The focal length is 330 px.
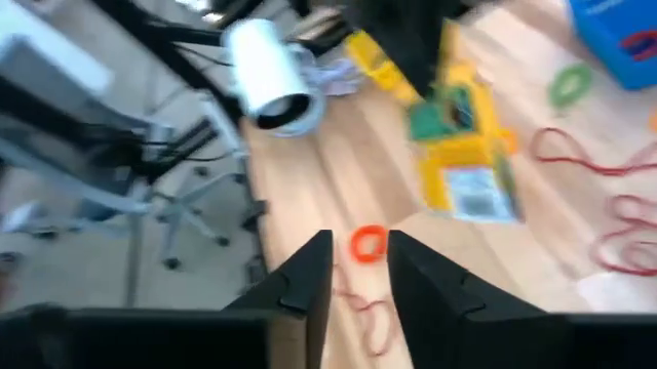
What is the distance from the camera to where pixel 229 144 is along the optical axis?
66.2 centimetres

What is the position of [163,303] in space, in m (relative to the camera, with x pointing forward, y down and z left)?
(1.753, 0.627, 0.871)

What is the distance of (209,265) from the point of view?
1.726m

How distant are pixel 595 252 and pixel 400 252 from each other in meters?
0.331

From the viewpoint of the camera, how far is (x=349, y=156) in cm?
52.5

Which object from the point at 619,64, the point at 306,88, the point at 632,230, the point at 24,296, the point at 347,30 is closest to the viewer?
the point at 632,230

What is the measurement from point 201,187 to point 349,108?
1590 millimetres

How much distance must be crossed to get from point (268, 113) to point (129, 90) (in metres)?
3.507

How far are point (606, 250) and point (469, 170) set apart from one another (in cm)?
20.1

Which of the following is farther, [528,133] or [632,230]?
[528,133]

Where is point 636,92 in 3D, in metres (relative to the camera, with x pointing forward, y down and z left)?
(0.363, -0.102, -0.338)

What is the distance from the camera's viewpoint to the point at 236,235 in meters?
1.737

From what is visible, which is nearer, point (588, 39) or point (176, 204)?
point (588, 39)

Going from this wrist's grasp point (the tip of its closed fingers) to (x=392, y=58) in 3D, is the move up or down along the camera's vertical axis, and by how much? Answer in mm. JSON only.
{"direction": "up", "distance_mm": 113}

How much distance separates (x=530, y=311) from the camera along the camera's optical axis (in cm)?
5.8

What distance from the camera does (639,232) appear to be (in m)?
0.307

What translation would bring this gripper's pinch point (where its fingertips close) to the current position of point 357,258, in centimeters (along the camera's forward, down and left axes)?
(32.4, 7.6, -2.7)

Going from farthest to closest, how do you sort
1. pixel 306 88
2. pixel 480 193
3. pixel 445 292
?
pixel 306 88, pixel 480 193, pixel 445 292

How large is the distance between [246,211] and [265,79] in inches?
8.65

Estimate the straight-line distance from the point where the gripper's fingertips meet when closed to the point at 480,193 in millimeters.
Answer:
146

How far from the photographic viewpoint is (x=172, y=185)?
6.667 ft

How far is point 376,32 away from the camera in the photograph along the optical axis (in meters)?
0.250

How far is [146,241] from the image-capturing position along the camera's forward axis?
6.900ft

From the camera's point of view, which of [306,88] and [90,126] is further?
[90,126]

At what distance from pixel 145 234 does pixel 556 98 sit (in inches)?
91.18

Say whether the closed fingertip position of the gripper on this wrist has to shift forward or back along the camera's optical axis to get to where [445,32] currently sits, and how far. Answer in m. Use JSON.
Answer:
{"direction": "forward", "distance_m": 0.127}

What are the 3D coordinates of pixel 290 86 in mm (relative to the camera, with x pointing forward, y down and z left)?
(505, -150, 58)
